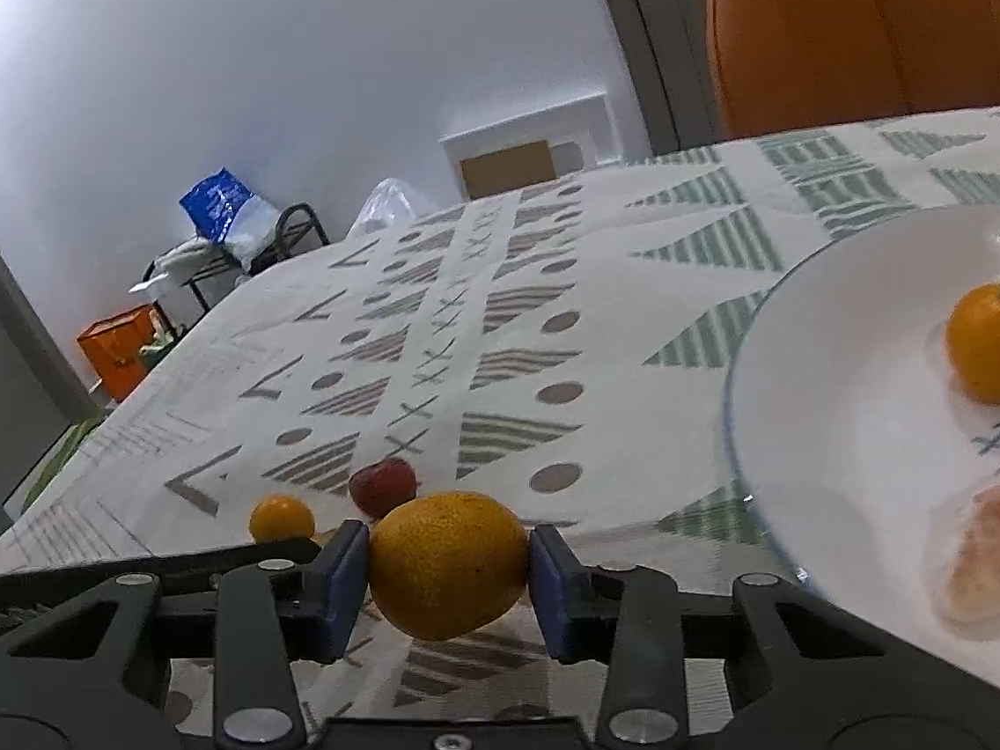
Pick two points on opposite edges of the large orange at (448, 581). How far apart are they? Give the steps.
Real size ≈ 3.0 cm
Edges: (448, 492), (448, 639)
Size in pixels = 639 − 492 = 147 px
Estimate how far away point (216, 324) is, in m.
0.514
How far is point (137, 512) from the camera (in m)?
0.304
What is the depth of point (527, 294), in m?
0.325
